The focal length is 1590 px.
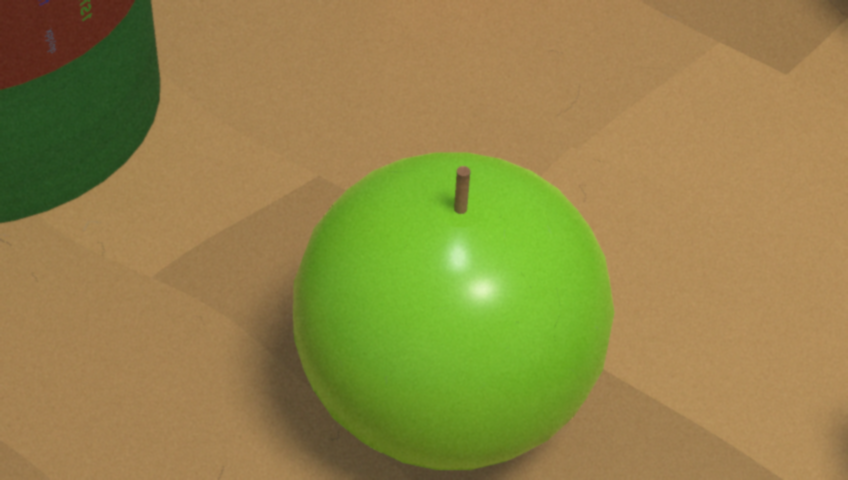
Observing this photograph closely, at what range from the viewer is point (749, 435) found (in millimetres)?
334

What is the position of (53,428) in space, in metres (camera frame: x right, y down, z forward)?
(-0.076, 0.039, 0.329)

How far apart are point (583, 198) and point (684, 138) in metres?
0.034

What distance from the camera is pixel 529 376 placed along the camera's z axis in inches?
11.42

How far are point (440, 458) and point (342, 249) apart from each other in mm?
44

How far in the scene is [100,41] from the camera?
1.147ft

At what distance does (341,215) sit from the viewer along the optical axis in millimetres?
303

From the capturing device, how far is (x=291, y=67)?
1.329 ft

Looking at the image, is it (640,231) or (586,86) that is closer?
(640,231)

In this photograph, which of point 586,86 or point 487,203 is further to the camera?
point 586,86

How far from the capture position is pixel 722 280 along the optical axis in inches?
14.28

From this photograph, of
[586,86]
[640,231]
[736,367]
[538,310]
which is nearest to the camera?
[538,310]

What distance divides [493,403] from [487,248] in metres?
0.028

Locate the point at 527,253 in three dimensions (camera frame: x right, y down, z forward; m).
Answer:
(0.019, 0.002, 0.291)

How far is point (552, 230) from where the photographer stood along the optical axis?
297 millimetres

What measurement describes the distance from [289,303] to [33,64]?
2.97 inches

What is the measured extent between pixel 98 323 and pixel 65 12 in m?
0.067

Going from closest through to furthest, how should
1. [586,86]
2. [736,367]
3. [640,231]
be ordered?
1. [736,367]
2. [640,231]
3. [586,86]

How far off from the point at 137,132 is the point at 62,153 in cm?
2.5

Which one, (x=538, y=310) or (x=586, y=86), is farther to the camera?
(x=586, y=86)

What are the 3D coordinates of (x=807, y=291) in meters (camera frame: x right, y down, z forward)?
(0.087, 0.012, 0.361)

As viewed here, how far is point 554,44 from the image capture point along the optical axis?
16.33 inches

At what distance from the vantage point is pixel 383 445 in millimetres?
303
